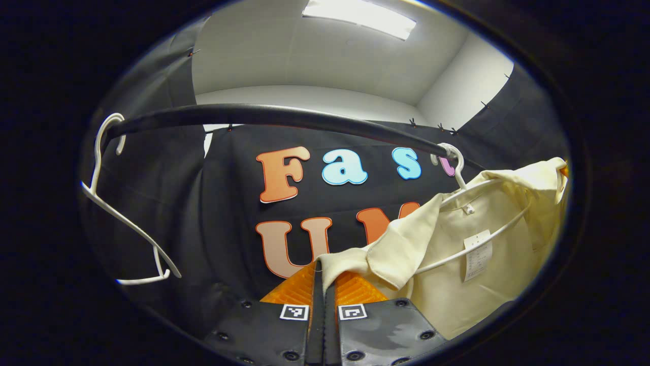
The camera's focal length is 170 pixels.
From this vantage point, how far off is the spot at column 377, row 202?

0.711 m

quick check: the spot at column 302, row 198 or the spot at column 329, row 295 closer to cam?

the spot at column 329, row 295

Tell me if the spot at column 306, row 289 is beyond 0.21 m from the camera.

nope

